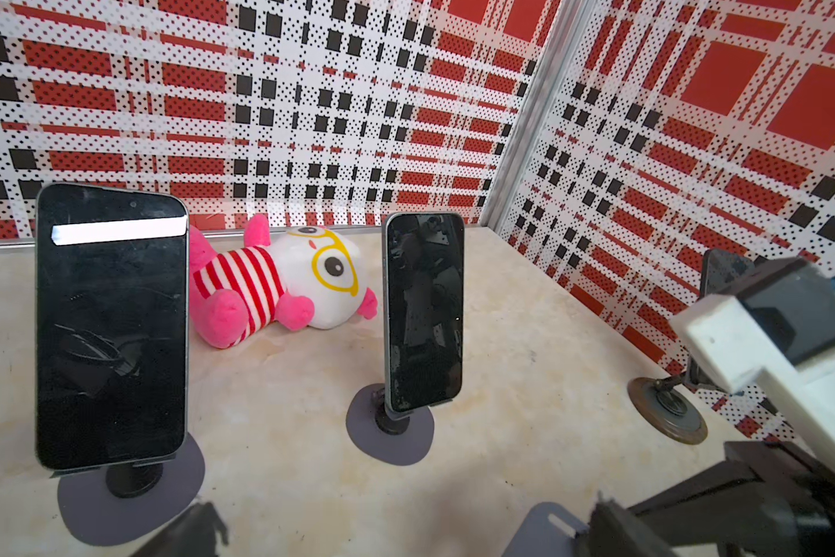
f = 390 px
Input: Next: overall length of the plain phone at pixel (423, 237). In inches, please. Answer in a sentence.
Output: The overall length of the plain phone at pixel (423, 237) works out to 5.7 in.
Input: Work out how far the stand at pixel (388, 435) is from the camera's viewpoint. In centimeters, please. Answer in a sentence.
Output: The stand at pixel (388, 435) is at a depth of 35.6 cm.
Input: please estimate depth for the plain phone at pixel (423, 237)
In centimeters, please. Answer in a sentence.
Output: The distance from the camera to the plain phone at pixel (423, 237) is 29.6 cm.
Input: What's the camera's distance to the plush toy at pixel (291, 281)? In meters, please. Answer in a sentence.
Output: From the lens, the plush toy at pixel (291, 281) is about 0.389 m away.
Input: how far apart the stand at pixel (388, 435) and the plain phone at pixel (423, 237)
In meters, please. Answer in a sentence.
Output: The plain phone at pixel (423, 237) lies at a distance from the stand at pixel (388, 435) of about 0.171 m.
